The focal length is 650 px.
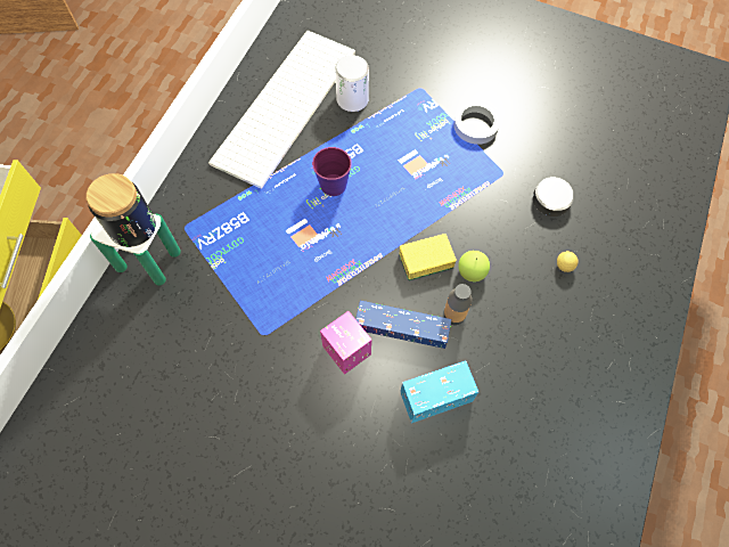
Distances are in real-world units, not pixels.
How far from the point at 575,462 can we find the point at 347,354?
0.465 meters

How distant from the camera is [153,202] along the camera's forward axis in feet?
4.623

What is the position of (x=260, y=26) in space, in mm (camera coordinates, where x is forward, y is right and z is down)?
(1604, -252, -599)

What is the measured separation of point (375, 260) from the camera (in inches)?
53.28

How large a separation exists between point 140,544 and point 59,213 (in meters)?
1.345

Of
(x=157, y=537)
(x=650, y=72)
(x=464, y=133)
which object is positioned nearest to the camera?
(x=157, y=537)

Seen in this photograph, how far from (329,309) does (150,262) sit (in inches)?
13.69

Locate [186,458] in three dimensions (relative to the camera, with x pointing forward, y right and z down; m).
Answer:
(1.188, -0.318, 0.331)

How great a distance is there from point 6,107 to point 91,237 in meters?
1.414

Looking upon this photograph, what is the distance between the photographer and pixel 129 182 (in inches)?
44.29

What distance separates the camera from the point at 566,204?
1.372m

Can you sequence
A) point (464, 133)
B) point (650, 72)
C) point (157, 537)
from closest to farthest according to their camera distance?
1. point (157, 537)
2. point (464, 133)
3. point (650, 72)

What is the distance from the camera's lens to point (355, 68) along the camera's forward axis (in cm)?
142.5

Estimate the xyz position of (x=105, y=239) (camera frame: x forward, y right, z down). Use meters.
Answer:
(1.218, -0.470, -0.061)

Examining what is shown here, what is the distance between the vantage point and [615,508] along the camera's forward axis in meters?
1.149

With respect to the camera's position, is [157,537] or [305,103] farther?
[305,103]

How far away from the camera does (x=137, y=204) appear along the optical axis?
1.130 m

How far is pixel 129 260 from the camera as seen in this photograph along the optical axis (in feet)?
4.436

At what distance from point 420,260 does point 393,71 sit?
0.525m

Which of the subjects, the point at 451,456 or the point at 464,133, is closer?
the point at 451,456

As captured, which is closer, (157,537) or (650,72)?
(157,537)

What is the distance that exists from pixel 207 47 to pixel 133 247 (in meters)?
1.470

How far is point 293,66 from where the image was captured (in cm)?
154.4
